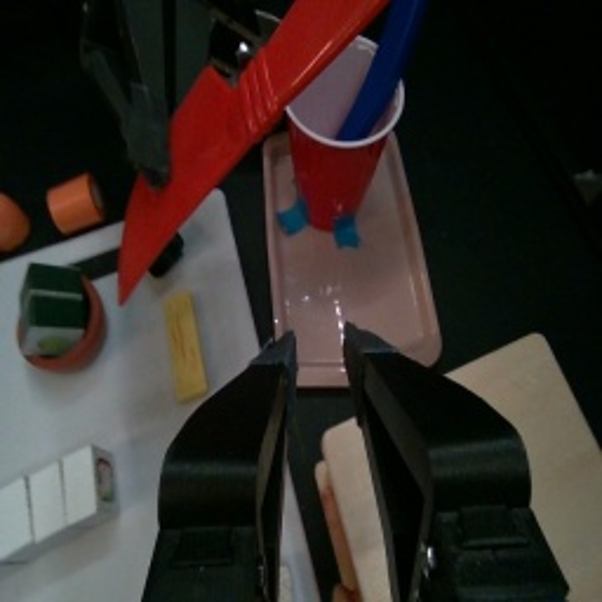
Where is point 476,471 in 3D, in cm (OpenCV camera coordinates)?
(3.4, 2.5, 7.1)

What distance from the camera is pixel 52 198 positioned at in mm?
351

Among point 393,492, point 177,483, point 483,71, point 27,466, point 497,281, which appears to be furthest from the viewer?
point 483,71

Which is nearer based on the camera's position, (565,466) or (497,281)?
(565,466)

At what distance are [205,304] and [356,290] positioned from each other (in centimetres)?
14.3

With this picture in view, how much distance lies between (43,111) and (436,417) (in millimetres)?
518

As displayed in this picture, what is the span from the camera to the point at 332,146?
10.79 inches

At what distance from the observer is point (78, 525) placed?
265 millimetres

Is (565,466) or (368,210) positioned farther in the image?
(368,210)

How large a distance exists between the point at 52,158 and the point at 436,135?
43.3 centimetres

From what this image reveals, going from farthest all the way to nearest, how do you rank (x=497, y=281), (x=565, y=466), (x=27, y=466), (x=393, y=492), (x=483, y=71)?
1. (x=483, y=71)
2. (x=497, y=281)
3. (x=27, y=466)
4. (x=565, y=466)
5. (x=393, y=492)

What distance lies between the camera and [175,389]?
319 mm

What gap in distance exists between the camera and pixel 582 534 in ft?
0.633

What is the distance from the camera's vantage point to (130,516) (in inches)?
11.15

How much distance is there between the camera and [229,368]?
0.327m

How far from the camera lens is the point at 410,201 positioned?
0.381 m

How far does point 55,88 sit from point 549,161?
579 mm

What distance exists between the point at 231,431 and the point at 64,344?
28.3 cm

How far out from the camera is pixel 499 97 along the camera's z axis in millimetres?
447

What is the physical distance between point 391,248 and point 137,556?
0.974 ft

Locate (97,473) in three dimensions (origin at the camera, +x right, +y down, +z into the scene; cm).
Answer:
(-15.0, 9.6, 26.7)

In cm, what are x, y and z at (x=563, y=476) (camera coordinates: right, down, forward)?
(14.4, 7.4, 20.3)

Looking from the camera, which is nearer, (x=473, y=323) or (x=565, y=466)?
(x=565, y=466)
